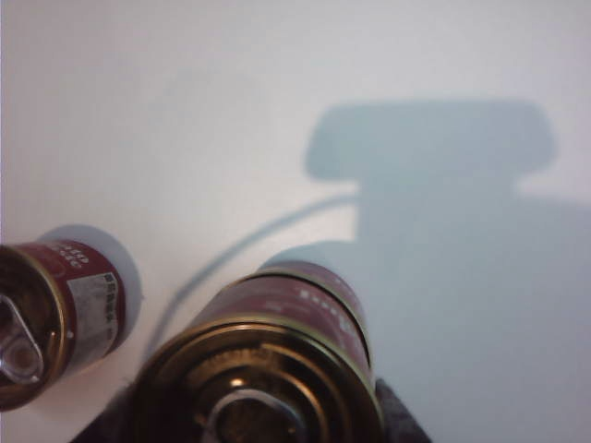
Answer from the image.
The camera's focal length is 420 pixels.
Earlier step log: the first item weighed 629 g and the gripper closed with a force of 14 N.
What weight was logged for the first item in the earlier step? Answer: The first item's logged weight was 629 g.
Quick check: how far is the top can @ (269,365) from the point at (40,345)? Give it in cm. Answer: 9.1 cm.
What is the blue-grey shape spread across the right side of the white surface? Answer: It is a shadow cast on the surface.
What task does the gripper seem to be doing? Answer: handling or stacking cans
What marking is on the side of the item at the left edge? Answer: printed lettering and a pale label panel
